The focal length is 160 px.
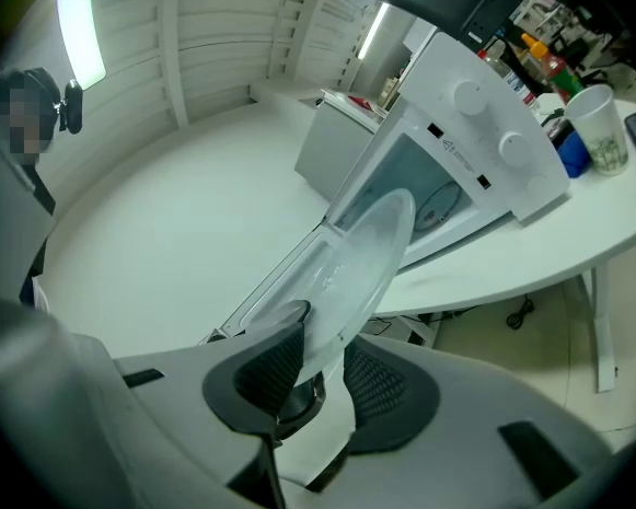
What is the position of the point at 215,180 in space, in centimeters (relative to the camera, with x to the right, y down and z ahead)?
(-69.9, -49.3, 96.8)

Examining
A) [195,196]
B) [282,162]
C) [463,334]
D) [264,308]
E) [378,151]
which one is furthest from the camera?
[282,162]

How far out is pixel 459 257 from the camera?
0.850ft

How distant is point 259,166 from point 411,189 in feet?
3.49

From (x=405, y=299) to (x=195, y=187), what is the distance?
126.9 cm

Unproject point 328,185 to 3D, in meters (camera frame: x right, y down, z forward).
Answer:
(0.067, -0.441, 1.005)

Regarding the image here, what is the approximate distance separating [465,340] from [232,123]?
2455 mm

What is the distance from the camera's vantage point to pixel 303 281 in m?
0.37

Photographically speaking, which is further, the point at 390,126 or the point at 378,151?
the point at 378,151

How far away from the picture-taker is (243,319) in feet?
0.99

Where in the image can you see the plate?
(363, 253)

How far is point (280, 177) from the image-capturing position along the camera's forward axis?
111.3 centimetres

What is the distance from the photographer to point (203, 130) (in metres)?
1.11

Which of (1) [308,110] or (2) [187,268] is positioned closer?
(2) [187,268]

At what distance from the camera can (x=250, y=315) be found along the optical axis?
308 millimetres

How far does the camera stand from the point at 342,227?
0.44m

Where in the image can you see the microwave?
(478, 135)

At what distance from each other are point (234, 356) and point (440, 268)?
0.37 m

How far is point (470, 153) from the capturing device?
5.98 inches
